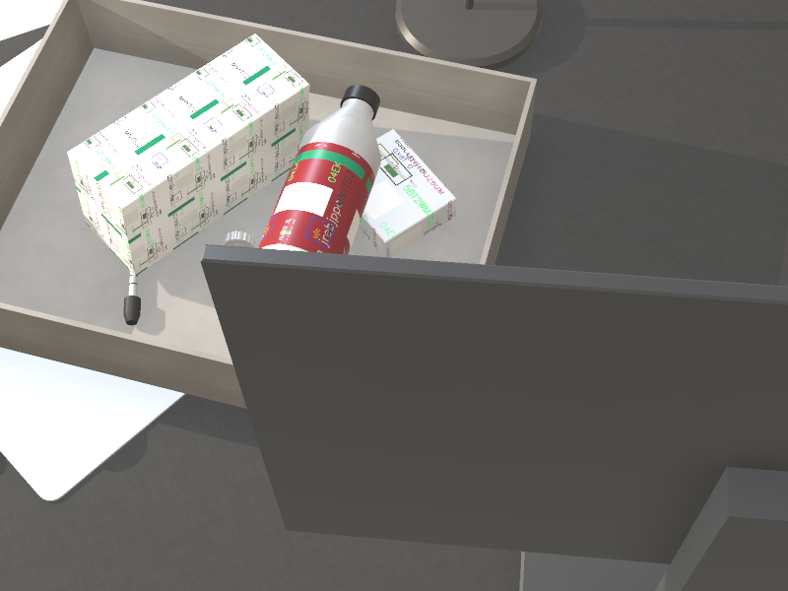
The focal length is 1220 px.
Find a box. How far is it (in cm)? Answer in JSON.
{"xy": [404, 199], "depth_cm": 96.5}
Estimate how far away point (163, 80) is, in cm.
106.5
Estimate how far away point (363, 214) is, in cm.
95.9
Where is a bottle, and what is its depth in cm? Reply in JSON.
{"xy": [329, 180], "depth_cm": 89.6}
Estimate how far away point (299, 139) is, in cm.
98.8
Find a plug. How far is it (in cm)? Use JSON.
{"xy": [132, 302], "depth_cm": 94.1}
